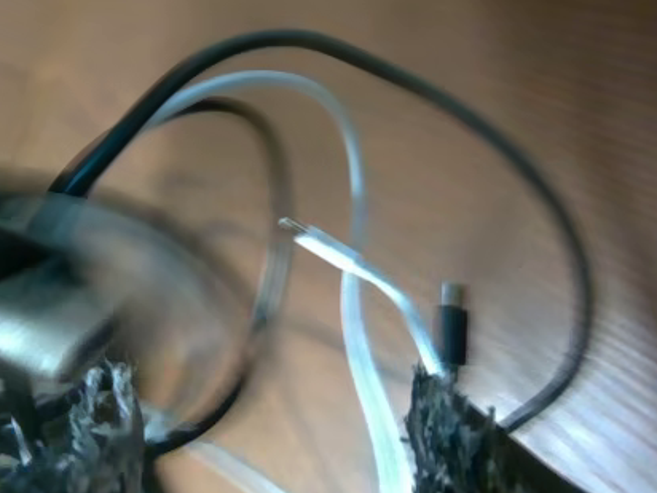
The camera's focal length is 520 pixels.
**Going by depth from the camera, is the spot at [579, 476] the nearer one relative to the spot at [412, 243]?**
Yes.

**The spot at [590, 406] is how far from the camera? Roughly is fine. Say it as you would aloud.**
Nineteen centimetres.

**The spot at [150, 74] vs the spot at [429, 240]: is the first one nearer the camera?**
No.

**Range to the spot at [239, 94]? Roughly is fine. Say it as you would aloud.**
Thirty-eight centimetres.

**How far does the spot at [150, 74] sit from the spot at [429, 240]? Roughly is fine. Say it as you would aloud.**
Thirty-nine centimetres.

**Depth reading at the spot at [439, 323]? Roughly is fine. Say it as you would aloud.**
Twenty-three centimetres.

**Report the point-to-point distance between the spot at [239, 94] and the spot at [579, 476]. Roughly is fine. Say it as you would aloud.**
Thirty-one centimetres.

